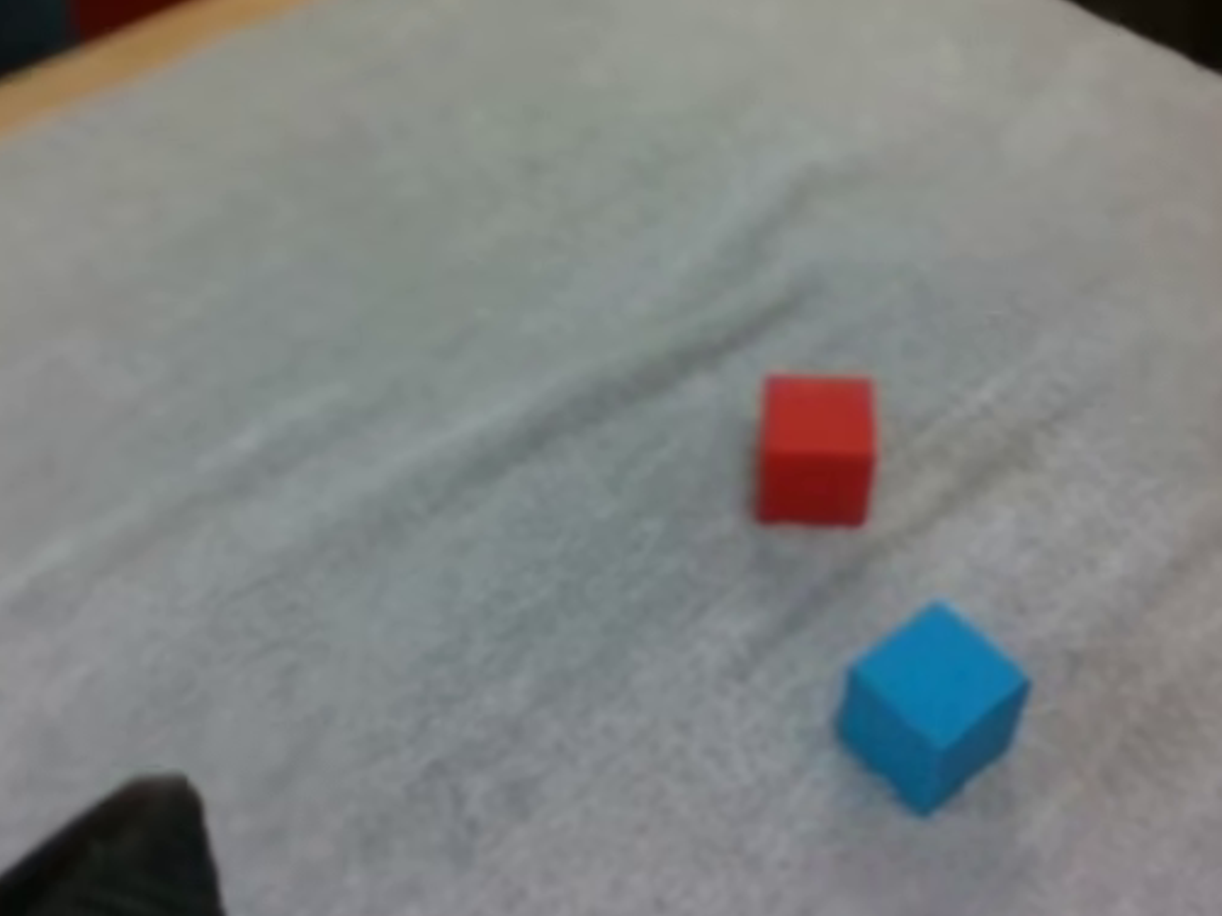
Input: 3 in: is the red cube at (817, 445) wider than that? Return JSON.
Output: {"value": false}
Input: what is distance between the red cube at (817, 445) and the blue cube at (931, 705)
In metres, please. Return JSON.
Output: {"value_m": 0.115}
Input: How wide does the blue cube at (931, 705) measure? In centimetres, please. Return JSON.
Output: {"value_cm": 5.9}
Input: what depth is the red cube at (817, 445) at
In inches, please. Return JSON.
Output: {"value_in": 21.1}
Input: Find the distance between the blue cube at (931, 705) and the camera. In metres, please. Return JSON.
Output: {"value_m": 0.457}
